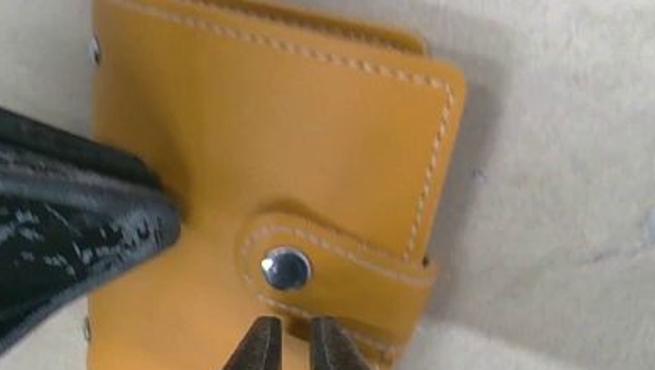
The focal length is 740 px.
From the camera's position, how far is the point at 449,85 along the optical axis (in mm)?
131

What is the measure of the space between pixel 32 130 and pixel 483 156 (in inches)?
3.38

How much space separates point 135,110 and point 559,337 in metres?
0.100

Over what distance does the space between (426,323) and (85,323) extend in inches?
3.38

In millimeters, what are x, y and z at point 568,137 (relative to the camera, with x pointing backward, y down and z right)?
(-140, -9, 45)

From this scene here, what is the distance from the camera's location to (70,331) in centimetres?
20.2

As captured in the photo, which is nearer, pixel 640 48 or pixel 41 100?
pixel 640 48

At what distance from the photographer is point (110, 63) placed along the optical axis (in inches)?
5.99

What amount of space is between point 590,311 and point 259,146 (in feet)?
0.245

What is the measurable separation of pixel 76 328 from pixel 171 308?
53 mm

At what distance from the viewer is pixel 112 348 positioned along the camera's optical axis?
6.87 inches

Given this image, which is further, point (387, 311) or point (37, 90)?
point (37, 90)

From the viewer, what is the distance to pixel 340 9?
5.81 inches

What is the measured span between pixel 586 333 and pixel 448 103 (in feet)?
0.191

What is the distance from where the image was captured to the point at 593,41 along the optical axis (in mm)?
134

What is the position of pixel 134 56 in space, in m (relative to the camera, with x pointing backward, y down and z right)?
(-0.149, -0.026, -0.039)

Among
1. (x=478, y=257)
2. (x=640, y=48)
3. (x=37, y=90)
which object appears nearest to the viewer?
(x=640, y=48)

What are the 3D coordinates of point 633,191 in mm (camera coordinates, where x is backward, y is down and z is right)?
(-139, 2, 57)

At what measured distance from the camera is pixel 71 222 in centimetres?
13.0

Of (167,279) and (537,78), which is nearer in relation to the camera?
(537,78)

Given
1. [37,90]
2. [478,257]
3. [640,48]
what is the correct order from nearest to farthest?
[640,48] → [478,257] → [37,90]

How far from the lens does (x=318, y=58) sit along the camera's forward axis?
136 mm

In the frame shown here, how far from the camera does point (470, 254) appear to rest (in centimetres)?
15.4
